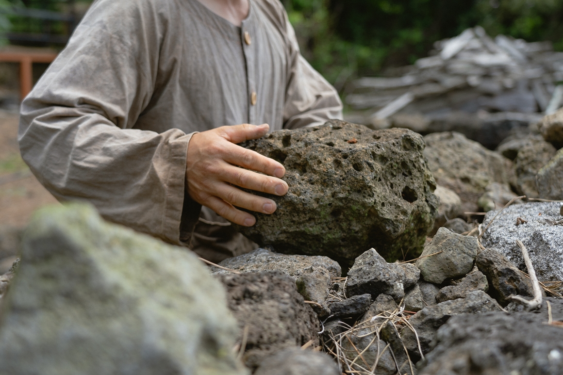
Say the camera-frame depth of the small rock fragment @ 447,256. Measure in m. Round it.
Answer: 1.01
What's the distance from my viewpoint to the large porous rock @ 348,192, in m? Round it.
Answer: 1.08
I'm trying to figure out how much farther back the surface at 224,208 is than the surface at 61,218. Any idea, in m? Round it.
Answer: 0.47
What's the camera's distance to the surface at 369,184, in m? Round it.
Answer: 1.07
